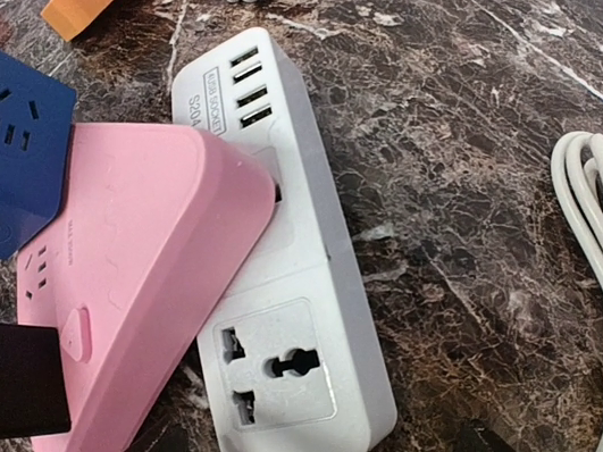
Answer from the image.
- Which direction, right or left, do you sweep the blue cube adapter at [19, 107] to get it closer to the gripper, as the camera sees it?
- right
- Which side of the blue cube adapter at [19, 107] is the midpoint between the blue cube adapter at [19, 107] and the white power strip at [300, 391], left or right?
- right
- A graduated filter darkens the photo progressively toward its top edge. Which of the white power strip at [300, 391] or the blue cube adapter at [19, 107] gets darkened more?
- the blue cube adapter
